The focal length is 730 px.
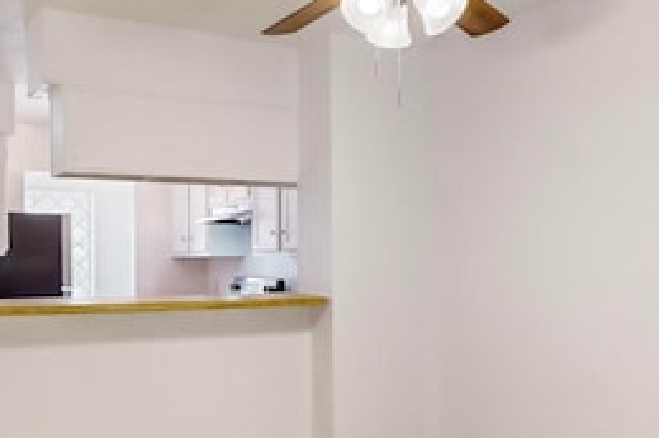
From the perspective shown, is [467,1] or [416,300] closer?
[467,1]

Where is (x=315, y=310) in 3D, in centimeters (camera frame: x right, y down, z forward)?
(-8, 47, 366)

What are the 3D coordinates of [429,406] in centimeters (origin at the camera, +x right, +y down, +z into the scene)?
(52, 99, 377)

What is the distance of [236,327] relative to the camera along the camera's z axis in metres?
3.54

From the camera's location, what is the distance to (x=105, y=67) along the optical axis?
130 inches

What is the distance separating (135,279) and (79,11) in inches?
137

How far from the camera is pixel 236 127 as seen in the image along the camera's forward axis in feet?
12.0

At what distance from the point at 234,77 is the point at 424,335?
1.64m

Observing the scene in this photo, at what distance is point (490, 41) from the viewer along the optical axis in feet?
11.5

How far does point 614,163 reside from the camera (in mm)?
2943

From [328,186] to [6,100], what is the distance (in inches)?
85.7

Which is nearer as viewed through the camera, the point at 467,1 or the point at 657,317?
the point at 467,1

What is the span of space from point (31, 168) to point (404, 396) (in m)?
3.89

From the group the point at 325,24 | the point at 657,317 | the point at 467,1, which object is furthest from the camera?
the point at 325,24

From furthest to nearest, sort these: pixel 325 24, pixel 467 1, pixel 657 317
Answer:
1. pixel 325 24
2. pixel 657 317
3. pixel 467 1

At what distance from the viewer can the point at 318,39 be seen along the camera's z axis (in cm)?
364

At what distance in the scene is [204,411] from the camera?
3416mm

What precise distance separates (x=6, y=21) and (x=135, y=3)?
66 cm

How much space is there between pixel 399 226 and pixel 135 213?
3306 mm

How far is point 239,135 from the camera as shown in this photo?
12.0 ft

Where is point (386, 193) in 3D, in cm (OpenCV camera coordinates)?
(28, -12, 373)

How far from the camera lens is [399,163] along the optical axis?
377 centimetres

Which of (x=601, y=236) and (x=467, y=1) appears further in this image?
(x=601, y=236)
